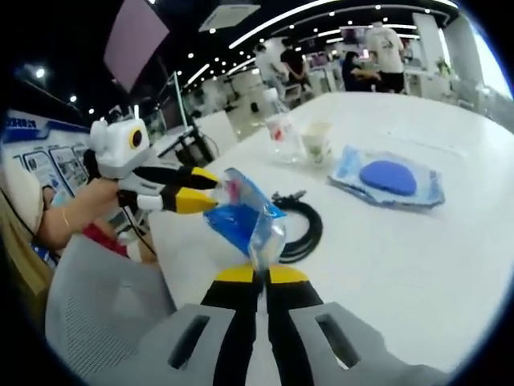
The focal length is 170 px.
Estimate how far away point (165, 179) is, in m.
0.215
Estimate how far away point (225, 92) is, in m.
4.445
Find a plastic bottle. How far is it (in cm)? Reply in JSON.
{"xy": [284, 137], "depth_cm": 35.7}
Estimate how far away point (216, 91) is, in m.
4.337
